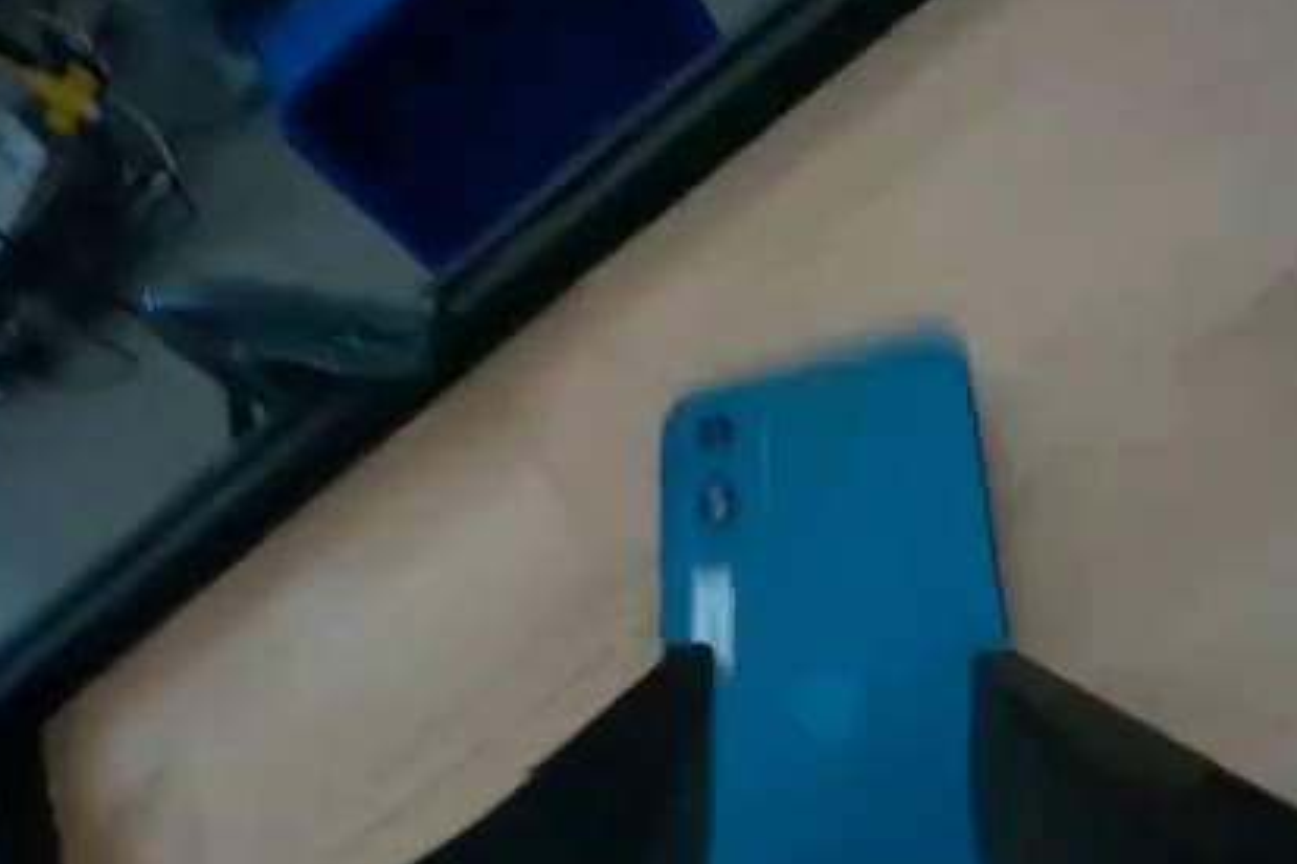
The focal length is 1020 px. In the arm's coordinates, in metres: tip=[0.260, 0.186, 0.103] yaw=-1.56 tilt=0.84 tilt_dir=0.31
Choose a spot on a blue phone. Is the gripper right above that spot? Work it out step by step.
Blue phone: at (830, 579)
Going straight down, the gripper lands at: (952, 835)
Gap right in the image ≈ -0.020 m
Gap up in the image ≈ 0.056 m
Image right, in the arm's axes = (cos(yaw), sin(yaw)) = (cos(-1.56), sin(-1.56)) = (0.011, -1.000)
Image up, in the arm's axes = (-sin(yaw), cos(yaw)) = (1.000, 0.011)
Move = gap right × image right + gap up × image up = -0.020 × (0.011, -1.000) + 0.056 × (1.000, 0.011) = (0.056, 0.021) m
Goal = tip + move = (0.260, 0.186) + (0.056, 0.021) = (0.316, 0.207) m
Distance to move = √(0.056² + 0.021²) = 0.060 m
Lined up (within 0.02 m)? 0.060 ≥ 0.02, so no
